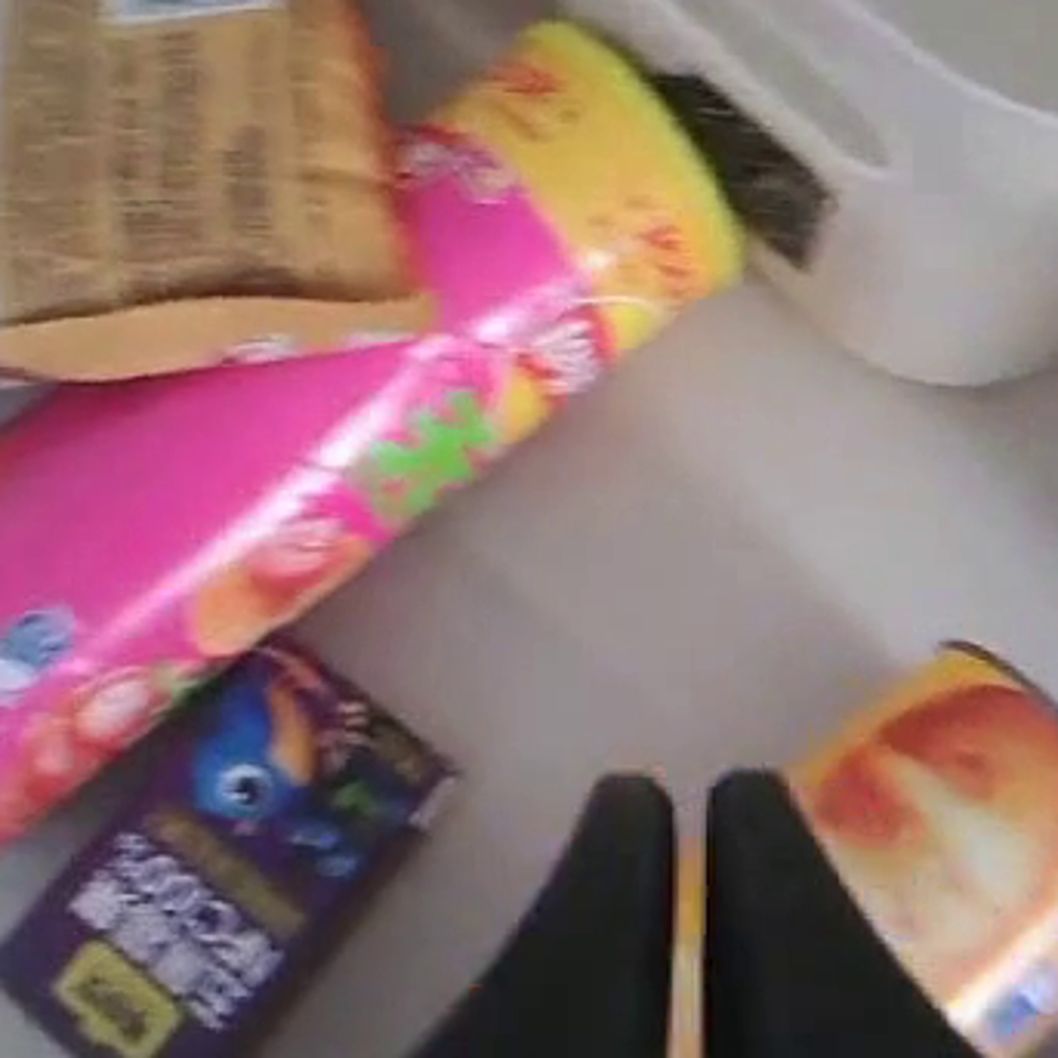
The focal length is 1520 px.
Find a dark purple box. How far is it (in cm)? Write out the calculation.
Pixel: (177, 939)
Opposite edges: (130, 808), (322, 958)
Size in pixels = sqrt((322 - 130)**2 + (958 - 808)**2) = 244 px
True size ~ 4.9 cm
Distance = focal length * true size / size in pixels = 1520 * 4.9 / 244 = 30.5 cm
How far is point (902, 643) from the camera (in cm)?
35.8
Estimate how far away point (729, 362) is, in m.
0.377
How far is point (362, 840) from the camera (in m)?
0.304
